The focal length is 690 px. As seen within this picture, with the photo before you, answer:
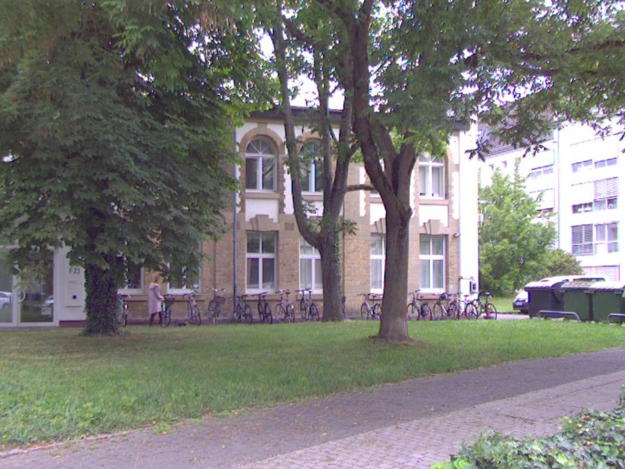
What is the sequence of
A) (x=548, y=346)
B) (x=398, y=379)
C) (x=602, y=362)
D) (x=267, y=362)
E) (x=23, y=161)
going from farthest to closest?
1. (x=548, y=346)
2. (x=23, y=161)
3. (x=602, y=362)
4. (x=267, y=362)
5. (x=398, y=379)

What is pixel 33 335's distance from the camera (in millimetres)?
16865

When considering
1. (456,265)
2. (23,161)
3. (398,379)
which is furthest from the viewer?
(456,265)

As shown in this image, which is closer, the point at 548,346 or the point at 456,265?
the point at 548,346

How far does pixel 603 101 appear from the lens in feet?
46.8

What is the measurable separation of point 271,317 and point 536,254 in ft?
81.0

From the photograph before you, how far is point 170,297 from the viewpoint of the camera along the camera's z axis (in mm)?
24046

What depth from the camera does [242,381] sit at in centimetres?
874

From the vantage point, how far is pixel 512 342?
14.5 meters

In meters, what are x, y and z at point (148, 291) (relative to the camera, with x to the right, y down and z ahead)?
(-5.05, 1.69, 20.79)

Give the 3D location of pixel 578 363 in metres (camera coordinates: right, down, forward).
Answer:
(4.07, 1.92, 10.96)

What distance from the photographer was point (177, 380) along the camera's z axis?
8.64m

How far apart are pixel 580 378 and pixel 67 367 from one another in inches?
282

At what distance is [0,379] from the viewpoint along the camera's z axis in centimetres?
864

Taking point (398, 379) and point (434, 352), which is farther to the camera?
point (434, 352)

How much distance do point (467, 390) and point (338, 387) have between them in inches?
61.1

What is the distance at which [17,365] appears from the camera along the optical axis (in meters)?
10.5

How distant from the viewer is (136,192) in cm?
1078

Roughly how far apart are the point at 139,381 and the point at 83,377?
2.92 ft

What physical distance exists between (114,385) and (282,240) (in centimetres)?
1802

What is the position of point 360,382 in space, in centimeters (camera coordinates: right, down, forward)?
(60, 184, 888)

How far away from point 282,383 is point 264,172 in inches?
877

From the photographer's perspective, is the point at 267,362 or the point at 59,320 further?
the point at 59,320
